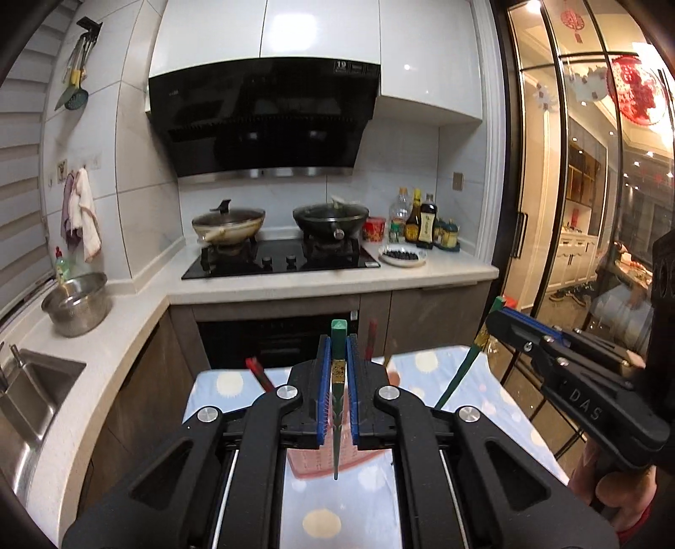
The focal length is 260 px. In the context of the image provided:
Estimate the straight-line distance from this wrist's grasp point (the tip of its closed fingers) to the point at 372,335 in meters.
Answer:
0.224

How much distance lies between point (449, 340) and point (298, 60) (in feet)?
4.329

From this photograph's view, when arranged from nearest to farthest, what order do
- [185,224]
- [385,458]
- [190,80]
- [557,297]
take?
[385,458], [190,80], [185,224], [557,297]

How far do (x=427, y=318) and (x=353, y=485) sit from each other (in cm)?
80.1

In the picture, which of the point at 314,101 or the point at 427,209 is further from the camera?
the point at 427,209

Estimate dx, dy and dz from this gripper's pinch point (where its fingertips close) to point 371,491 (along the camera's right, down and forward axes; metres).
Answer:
(0.052, 0.301, 0.163)

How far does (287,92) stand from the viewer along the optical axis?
767 millimetres

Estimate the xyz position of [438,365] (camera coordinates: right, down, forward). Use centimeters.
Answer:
(24.3, 22.0, 56.8)

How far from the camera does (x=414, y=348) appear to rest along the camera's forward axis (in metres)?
1.070

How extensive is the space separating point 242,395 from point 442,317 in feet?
2.810

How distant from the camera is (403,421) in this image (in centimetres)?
6.4

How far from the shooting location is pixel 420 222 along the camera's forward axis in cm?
119.7

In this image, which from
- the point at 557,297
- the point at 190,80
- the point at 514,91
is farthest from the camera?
the point at 557,297

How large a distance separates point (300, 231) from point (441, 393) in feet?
3.482

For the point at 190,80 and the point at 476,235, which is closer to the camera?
the point at 190,80

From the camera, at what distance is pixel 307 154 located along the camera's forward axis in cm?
112.8

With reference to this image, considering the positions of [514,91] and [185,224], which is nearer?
[514,91]

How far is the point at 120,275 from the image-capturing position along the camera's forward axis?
0.676m

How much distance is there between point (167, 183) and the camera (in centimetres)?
97.9

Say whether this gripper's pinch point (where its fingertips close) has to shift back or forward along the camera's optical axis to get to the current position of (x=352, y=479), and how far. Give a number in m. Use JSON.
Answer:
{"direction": "forward", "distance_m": 0.186}

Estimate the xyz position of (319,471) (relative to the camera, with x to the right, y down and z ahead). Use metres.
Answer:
(-0.028, 0.306, 0.317)

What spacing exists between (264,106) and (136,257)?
72.6 centimetres

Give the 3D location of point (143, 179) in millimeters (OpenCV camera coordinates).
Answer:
(-754, -366, 751)

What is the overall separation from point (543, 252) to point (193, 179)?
2.750 m

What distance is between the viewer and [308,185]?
4.184 feet

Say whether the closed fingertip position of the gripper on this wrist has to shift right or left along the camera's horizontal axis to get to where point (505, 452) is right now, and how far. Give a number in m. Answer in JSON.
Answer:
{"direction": "right", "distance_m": 0.046}

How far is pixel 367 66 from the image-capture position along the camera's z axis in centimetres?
73.0
